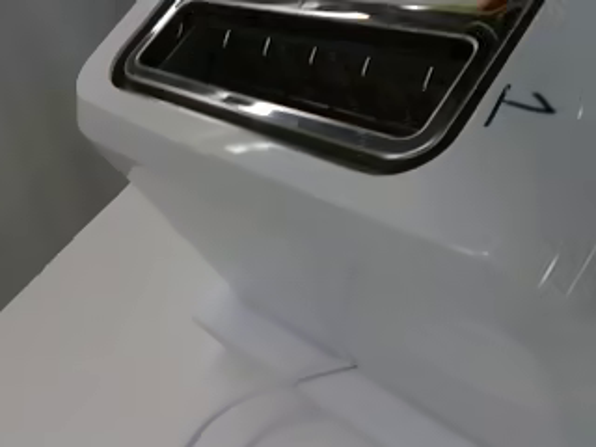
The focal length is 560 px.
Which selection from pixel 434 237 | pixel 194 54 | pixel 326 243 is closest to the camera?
pixel 434 237

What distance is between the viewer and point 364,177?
15.7 centimetres

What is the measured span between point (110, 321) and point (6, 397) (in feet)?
0.338

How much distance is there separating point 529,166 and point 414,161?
0.096ft

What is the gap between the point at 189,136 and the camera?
19.7cm

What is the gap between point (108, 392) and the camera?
41.3cm

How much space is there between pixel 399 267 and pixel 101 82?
5.94 inches

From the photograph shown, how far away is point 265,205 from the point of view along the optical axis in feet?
0.628

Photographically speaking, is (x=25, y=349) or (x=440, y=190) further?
(x=25, y=349)

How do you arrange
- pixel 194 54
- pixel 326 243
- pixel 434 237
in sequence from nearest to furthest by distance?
pixel 434 237
pixel 326 243
pixel 194 54

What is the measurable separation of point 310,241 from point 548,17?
0.320 ft

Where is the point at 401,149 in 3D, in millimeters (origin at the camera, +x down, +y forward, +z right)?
(-21, 157, 28)

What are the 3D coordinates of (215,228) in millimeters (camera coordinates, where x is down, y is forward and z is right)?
(2, 257, -39)

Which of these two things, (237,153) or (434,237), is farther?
(237,153)

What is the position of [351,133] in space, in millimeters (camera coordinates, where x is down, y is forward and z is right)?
(-27, 168, 15)

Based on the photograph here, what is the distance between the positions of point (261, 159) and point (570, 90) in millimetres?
88

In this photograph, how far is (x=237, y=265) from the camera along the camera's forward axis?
0.297 meters

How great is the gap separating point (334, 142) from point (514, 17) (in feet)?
0.207

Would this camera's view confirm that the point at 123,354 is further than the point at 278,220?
Yes

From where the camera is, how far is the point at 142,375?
40.7 cm

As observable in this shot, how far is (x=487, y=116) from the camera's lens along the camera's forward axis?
0.151m

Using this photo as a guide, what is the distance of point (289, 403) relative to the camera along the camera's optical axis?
34.6cm

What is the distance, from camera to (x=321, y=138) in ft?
0.566
